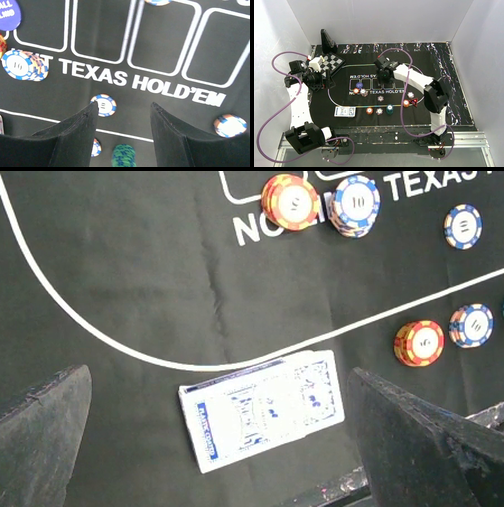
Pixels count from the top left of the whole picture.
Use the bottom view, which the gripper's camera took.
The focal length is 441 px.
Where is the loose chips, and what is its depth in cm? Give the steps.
Location: (419, 342)
Edge pixels: (394, 343), (444, 343)
Size in the image = 444 - 394 = 50 px
Physical size ≈ 4.4 cm
Distance from the camera = focal length × physical size / size in the image = 441 × 4.4 / 50 = 38.8 cm
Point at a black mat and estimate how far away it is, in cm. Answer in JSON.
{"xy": [97, 277], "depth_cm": 31.8}
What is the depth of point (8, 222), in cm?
29.7
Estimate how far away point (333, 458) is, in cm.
39.5
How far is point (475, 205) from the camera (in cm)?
40.3
